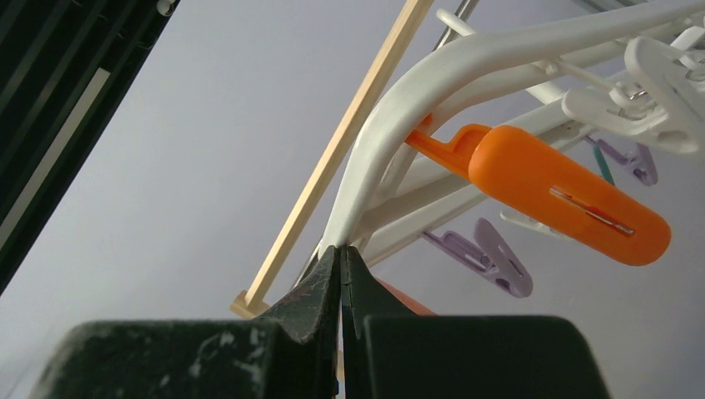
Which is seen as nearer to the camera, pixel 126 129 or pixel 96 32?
pixel 126 129

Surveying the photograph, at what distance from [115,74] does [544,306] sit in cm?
215.5

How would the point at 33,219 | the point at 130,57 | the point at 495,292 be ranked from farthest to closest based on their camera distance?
the point at 33,219 → the point at 130,57 → the point at 495,292

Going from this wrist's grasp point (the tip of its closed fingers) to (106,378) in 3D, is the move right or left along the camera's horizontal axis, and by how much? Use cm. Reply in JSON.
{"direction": "left", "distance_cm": 1.7}

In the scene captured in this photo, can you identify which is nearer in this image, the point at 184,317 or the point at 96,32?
the point at 184,317

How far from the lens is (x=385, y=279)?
52.3 centimetres

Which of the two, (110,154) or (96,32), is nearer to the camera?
(110,154)

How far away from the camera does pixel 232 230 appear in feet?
1.741

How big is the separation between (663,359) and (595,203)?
0.575m

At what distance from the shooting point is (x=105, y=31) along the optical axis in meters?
1.695

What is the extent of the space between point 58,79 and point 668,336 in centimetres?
227.7

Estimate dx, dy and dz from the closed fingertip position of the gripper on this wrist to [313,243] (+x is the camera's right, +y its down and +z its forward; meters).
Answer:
(-0.054, 0.039, 0.374)

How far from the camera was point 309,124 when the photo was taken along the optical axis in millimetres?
526

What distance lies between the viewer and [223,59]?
1.733 ft

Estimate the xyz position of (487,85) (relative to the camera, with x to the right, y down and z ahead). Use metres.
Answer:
(0.052, -0.045, 0.137)

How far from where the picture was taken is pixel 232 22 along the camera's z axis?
528 millimetres

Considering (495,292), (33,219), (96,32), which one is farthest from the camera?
(33,219)

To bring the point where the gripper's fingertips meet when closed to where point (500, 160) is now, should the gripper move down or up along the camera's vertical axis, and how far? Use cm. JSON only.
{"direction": "up", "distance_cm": 3.4}

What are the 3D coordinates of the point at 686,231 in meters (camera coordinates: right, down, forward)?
(0.480, 0.043, 0.512)

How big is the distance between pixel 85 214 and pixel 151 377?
634mm

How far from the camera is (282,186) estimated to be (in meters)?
0.528

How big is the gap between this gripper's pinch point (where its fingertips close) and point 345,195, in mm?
26

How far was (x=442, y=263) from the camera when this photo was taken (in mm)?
517

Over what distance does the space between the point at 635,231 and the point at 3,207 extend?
2583 millimetres

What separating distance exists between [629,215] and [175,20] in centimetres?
60.7

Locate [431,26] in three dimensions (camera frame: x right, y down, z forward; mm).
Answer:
(114, -257, 522)

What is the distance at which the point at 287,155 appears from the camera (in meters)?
0.528
